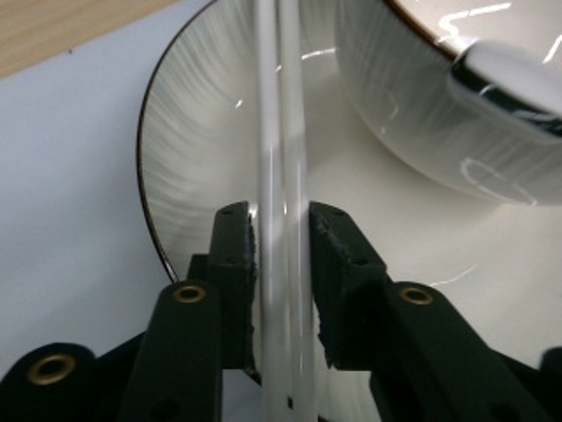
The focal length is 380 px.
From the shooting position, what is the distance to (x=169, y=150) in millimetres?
122

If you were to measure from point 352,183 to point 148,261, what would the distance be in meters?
0.080

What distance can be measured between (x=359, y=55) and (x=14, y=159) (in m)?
0.129

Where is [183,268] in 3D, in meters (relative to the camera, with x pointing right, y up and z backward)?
(-0.027, -0.016, -0.102)

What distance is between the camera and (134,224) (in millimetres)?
134

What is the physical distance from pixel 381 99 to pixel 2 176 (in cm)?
13.6

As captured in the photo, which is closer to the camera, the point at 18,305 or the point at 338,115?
the point at 18,305

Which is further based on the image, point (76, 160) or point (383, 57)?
point (76, 160)

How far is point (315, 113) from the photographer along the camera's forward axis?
0.520ft

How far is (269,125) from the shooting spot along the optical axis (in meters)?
0.099

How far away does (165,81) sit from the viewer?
0.407 ft

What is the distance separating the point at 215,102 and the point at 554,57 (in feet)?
0.401

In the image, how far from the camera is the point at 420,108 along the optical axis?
0.308ft

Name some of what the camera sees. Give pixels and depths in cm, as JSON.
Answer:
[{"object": "saucer", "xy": [199, 150], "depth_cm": 13.5}]

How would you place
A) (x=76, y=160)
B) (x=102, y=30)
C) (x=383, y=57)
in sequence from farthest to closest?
(x=102, y=30)
(x=76, y=160)
(x=383, y=57)

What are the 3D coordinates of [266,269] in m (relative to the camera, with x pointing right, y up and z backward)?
(-0.004, -0.014, -0.088)

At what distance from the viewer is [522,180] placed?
0.100 m

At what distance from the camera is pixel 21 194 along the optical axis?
0.132 m
